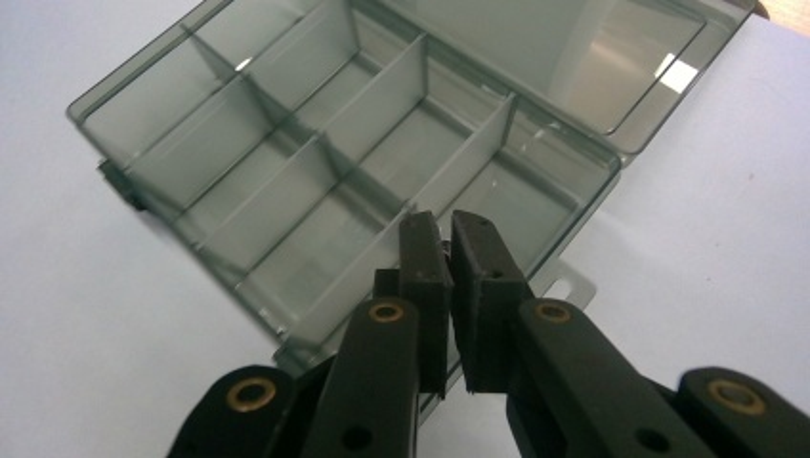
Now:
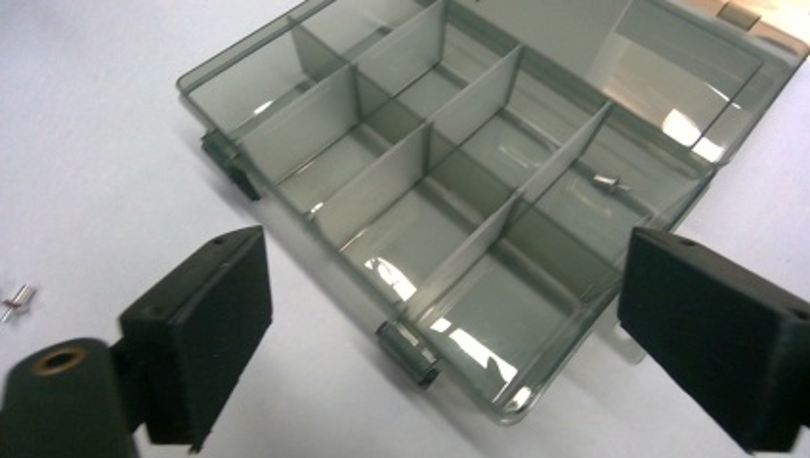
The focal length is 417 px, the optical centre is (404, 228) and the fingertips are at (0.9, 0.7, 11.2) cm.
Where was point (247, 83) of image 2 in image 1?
[161, 94]
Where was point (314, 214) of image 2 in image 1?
[204, 243]
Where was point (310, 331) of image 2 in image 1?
[229, 353]
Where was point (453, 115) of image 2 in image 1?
[350, 123]
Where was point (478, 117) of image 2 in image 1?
[390, 115]
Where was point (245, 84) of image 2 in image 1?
[159, 96]
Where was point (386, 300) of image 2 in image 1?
[273, 331]
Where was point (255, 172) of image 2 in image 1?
[157, 198]
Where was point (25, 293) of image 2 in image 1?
out of view
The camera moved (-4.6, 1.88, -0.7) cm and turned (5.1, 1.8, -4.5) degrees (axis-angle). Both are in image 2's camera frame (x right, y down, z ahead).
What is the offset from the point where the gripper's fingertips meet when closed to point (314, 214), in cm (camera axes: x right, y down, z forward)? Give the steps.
Match in image 1: (204, 243)
Lens distortion: small
With the camera's turn undone = (204, 243) rotated by (-5.1, -1.8, 4.5) degrees = (184, 264)
Shift in x = 184 - 314 = -130 px
Pixels from centre = 184 - 404 = -220 px
Depth = (focal length * move right - pixels from centre * move ahead) / shift = (417 * (-4.6) - (-220) * (-0.7)) / (-130) = (-1918.2 - 154) / (-130) = -2072.2 / (-130) = 15.9 cm
Right of the camera = (x - centre x) * depth / focal length = (314 - 404) * 15.9 / 417 = -3.4 cm
Down from the camera = (y - centre y) * depth / focal length = (214 - 228) * 15.9 / 417 = -0.5 cm
Offset = (right, down, depth) - fingertips = (-3.4, -0.5, 15.9) - (0.9, 0.7, 11.2) = (-4.3, -1.2, 4.7) cm
Between the fingers? no
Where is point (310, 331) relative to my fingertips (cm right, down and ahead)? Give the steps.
Match in image 1: (229, 353)
Lens distortion: small
With the camera's turn undone = (229, 353) rotated by (-5.1, -1.8, 4.5) degrees = (197, 381)
Shift in x = 197 - 310 = -113 px
Pixels from centre = 197 - 404 = -207 px
Depth = (focal length * move right - pixels from centre * move ahead) / shift = (417 * (-4.6) - (-207) * (-0.7)) / (-113) = (-1918.2 - 144.9) / (-113) = -2063.1 / (-113) = 18.3 cm
Right of the camera = (x - centre x) * depth / focal length = (310 - 404) * 18.3 / 417 = -4.1 cm
Down from the camera = (y - centre y) * depth / focal length = (331 - 228) * 18.3 / 417 = 4.5 cm
Offset = (right, down, depth) - fingertips = (-4.1, 4.5, 18.3) - (0.9, 0.7, 11.2) = (-5.0, 3.8, 7.1) cm
Between the fingers? no
